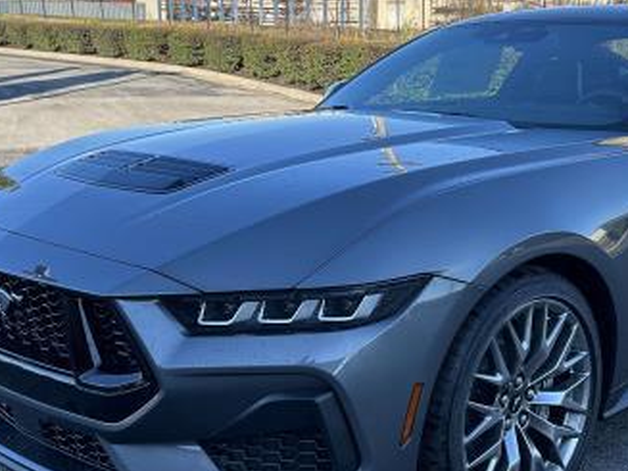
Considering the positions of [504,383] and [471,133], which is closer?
[504,383]

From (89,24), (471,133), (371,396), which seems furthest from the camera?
(89,24)

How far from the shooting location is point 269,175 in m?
2.79

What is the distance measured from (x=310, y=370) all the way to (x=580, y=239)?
39.4 inches

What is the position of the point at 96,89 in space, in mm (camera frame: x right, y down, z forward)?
(-4561, -3086, 21091)

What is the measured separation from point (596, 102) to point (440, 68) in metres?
0.83

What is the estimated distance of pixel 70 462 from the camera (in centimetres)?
261

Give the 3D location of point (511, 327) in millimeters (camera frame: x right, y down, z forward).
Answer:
(553, 257, 2657)

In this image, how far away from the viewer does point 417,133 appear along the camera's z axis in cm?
330

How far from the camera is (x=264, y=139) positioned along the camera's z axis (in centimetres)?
330

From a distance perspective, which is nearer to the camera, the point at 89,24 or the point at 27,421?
the point at 27,421

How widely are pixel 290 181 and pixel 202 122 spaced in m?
1.31

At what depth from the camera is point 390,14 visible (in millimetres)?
34288

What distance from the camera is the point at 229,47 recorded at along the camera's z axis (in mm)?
25615

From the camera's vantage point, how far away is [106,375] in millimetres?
2416

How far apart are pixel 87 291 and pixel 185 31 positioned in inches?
1055

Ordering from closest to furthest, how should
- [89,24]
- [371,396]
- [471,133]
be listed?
[371,396] < [471,133] < [89,24]

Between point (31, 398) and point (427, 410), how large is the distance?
103 cm

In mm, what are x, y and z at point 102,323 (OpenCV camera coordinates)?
(-510, 216, 2406)

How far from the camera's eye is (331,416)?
7.54ft

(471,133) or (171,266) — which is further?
(471,133)

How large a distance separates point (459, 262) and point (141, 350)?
32.4 inches

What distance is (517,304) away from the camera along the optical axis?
263 centimetres
